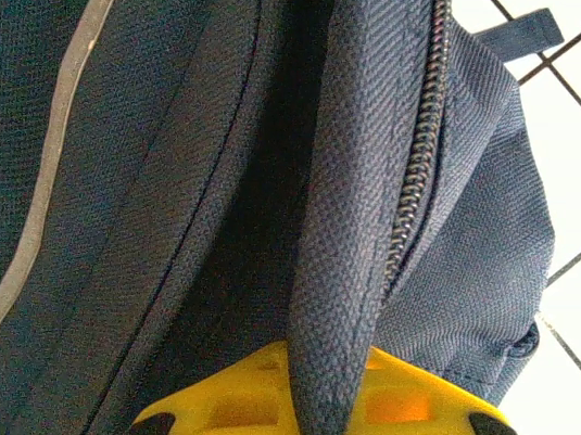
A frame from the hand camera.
how much distance between gripper fingers and the zip track near (420, 166)
a: 0.052 m b: 0.107 m
a: 0.052 m
